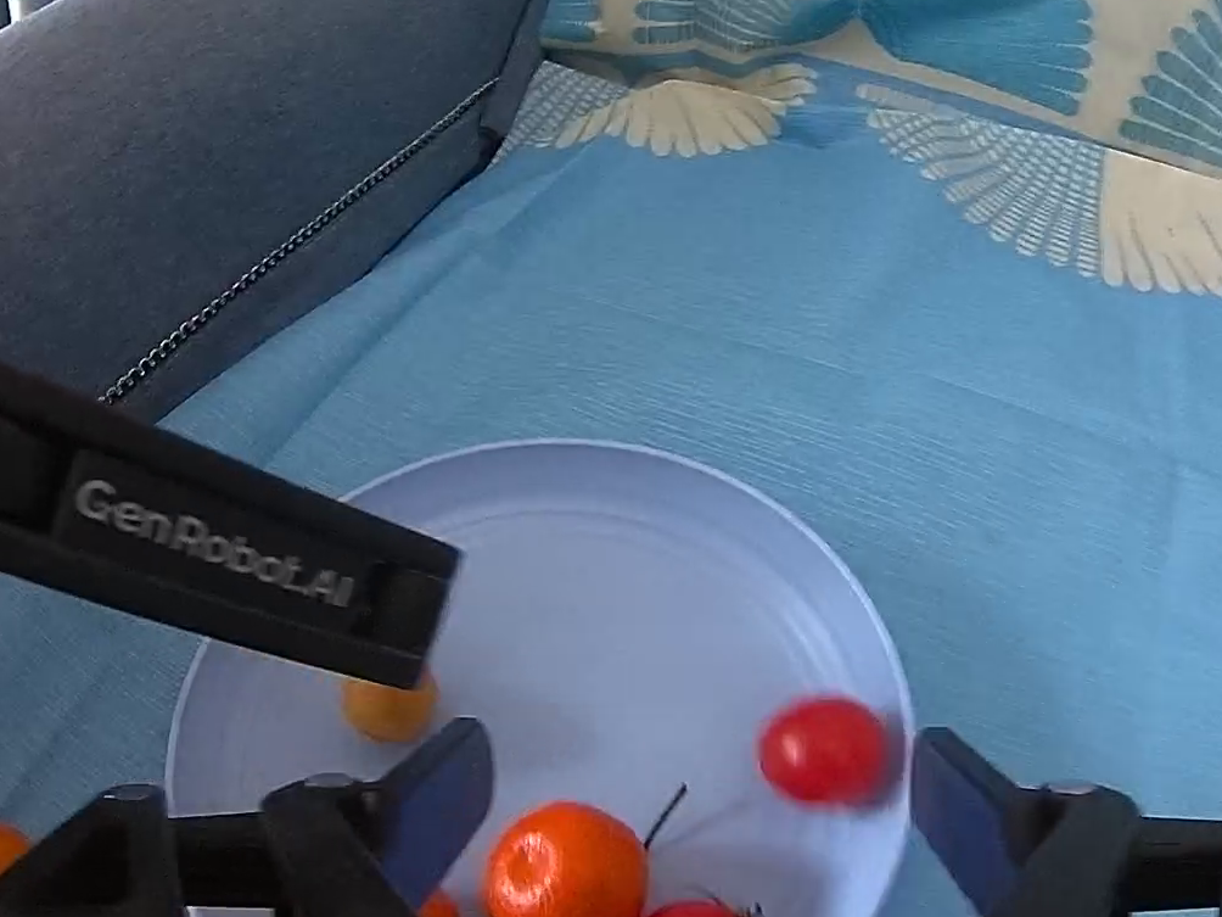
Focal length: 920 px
1. What's the red cherry tomato at pixel (824, 750)'s width, in inches? Digits only.
1.2
2. If you stretched a string from the red cherry tomato at pixel (824, 750) straight to the plate at pixel (642, 608), how long would it be, in inches? Digits only.
3.0
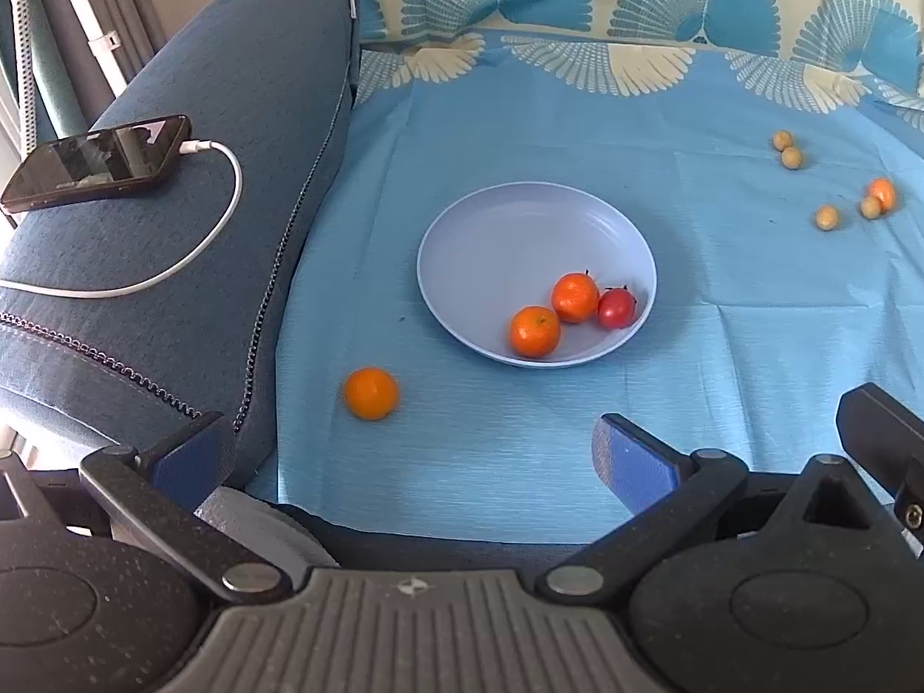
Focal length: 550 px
3. What's the pale lavender shallow plastic bowl's width, in inches? Digits only.
7.7
4. If you stretched a string from the charging phone at pixel (109, 163) straight to the pale lavender shallow plastic bowl at pixel (491, 256), how long would it be, in inches? Digits only.
12.4
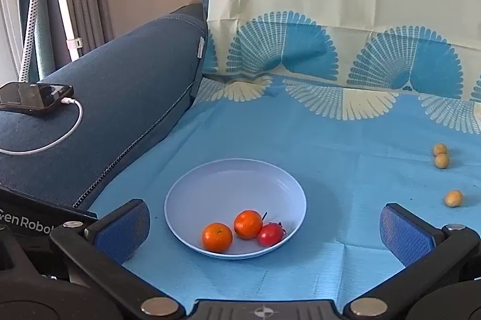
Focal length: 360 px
5. What's the small orange fruit at pixel (217, 236)'s width, in inches? Digits only.
1.5
6. If you stretched a string from the small orange fruit at pixel (217, 236) straight to the red cherry tomato at pixel (273, 232), how long would it be, in inches? Digits only.
2.7
